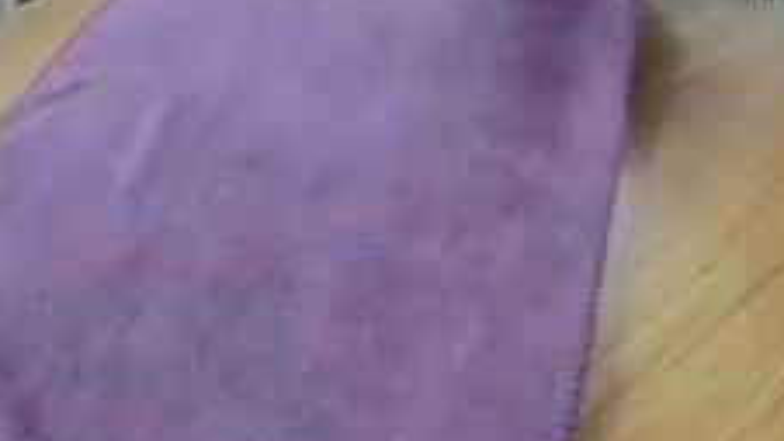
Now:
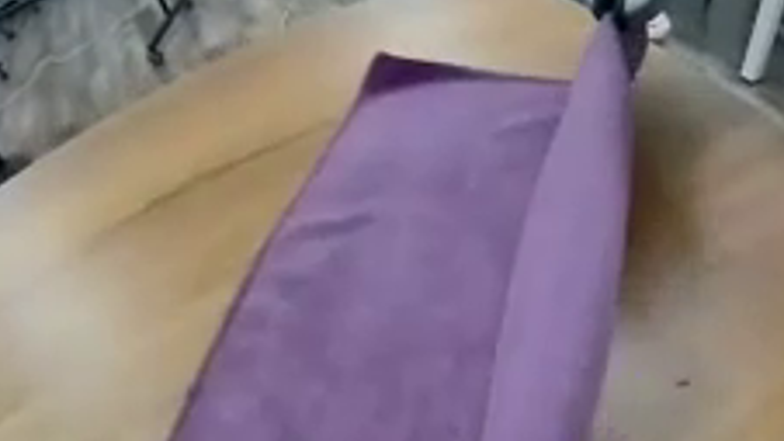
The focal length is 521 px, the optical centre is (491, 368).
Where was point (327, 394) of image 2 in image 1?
[278, 266]
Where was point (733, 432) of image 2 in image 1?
[721, 264]
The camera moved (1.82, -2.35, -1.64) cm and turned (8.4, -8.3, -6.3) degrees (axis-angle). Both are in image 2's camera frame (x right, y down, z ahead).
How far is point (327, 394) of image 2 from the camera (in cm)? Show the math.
Same point in image 1: (278, 266)
Lens distortion: too large to triangulate
Depth by eye: about 18.5 cm
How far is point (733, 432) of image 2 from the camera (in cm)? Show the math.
Same point in image 1: (721, 264)
Lens distortion: too large to triangulate
Depth by eye: about 17.1 cm
